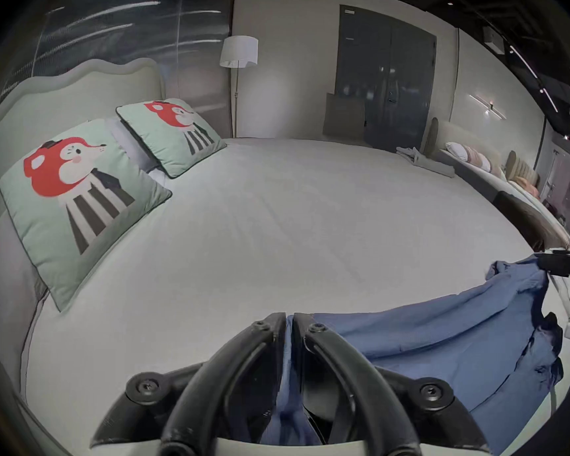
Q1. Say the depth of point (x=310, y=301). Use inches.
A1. Its depth is about 9.3 inches.

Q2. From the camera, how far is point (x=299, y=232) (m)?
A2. It's roughly 0.348 meters from the lens.

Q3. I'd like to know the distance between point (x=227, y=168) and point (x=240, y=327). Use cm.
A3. ~55.3 centimeters

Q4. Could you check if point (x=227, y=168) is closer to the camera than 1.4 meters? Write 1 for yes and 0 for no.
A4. 1

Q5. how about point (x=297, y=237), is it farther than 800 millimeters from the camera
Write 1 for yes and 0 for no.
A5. 0

